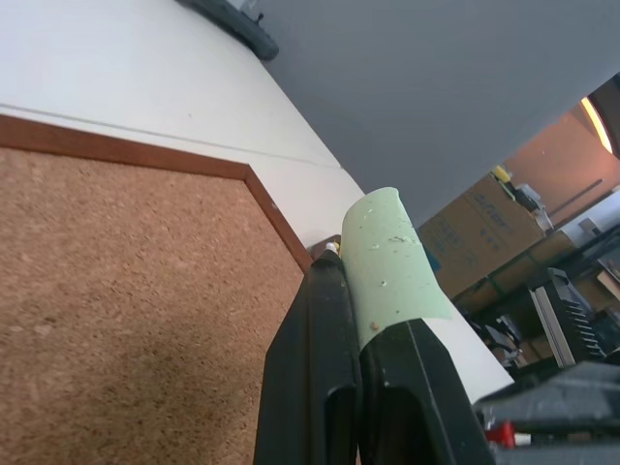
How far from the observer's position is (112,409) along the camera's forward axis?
0.11m

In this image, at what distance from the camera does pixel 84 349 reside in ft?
0.39

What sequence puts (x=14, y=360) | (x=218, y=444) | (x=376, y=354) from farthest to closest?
(x=218, y=444) > (x=14, y=360) > (x=376, y=354)

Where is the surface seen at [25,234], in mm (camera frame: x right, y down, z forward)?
(-99, 0, 129)

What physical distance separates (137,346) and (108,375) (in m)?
0.01

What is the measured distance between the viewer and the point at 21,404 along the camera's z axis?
3.88 inches

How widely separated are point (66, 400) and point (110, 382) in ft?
0.04

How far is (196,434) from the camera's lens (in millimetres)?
128

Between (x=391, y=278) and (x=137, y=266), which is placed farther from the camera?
(x=137, y=266)

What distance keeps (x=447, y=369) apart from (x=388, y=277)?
20 millimetres

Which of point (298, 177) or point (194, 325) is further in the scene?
point (298, 177)

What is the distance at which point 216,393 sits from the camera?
144mm

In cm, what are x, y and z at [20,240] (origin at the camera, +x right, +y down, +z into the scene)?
(-9.8, 0.1, 12.7)

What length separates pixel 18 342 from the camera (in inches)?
4.22

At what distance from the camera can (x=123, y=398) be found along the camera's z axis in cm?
11.8

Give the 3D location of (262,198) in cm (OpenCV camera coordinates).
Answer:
(-3.6, -2.8, 27.8)

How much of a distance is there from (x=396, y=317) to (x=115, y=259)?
12.5cm

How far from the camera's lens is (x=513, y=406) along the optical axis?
0.08 metres

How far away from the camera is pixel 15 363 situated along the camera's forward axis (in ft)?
0.34

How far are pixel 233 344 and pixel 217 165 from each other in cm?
13.9

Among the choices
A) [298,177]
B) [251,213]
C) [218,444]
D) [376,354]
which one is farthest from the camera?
[298,177]

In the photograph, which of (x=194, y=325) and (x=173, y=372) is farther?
(x=194, y=325)

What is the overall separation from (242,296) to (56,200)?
92mm
